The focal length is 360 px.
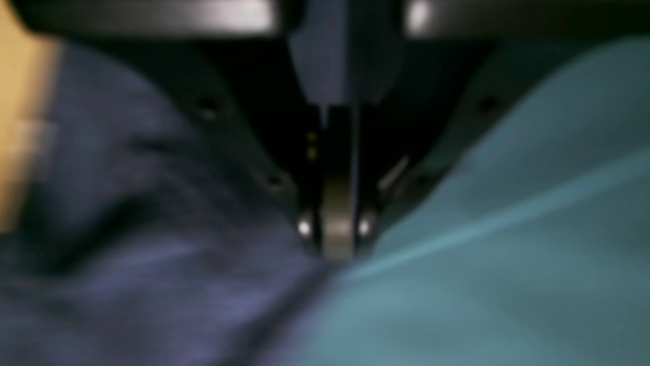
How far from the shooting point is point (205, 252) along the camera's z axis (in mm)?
186

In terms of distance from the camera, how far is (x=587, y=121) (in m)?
0.148

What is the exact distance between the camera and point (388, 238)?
178mm

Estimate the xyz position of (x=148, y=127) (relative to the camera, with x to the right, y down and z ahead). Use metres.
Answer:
(-0.087, -0.027, 0.189)

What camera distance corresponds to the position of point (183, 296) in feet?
0.628

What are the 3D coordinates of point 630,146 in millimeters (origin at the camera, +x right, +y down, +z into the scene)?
(123, -14, 145)

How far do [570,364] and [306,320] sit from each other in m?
0.126

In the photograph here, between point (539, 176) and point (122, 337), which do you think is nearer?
point (539, 176)

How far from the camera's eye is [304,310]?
7.37 inches

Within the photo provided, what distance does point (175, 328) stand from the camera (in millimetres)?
196

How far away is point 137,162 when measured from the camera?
19.5cm

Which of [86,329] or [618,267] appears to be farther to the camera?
[86,329]

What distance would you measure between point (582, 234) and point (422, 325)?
8.4 cm

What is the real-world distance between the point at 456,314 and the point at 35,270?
237 millimetres

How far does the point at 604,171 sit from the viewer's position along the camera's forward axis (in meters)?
0.148

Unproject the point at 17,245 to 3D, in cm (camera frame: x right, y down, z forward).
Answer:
(-18.0, 3.8, 22.9)

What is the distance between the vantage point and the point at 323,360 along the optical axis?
19.6cm

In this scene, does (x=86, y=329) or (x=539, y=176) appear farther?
(x=86, y=329)

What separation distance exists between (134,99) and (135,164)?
32mm
